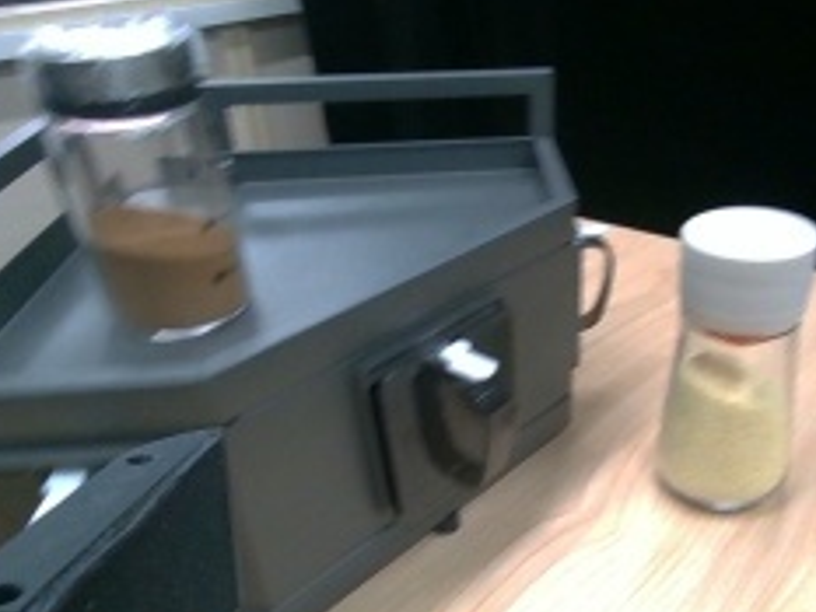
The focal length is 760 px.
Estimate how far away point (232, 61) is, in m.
1.632
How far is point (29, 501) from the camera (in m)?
0.303
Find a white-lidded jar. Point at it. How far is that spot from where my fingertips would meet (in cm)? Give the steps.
Where the fingertips would meet: pixel (559, 464), depth ≈ 11.4 cm
White-lidded jar: pixel (747, 246), depth ≈ 35.0 cm
Ahead = object depth − fingertip depth = 35.0 − 11.4 = 23.6 cm
Right of the fingertips ≈ 10.7 cm
Down from the fingertips ≈ -8.5 cm
Distance = √(ahead² + right² + down²) = √(23.6² + 10.7² + (-8.5)²) = 27.3 cm
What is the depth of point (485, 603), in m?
0.390
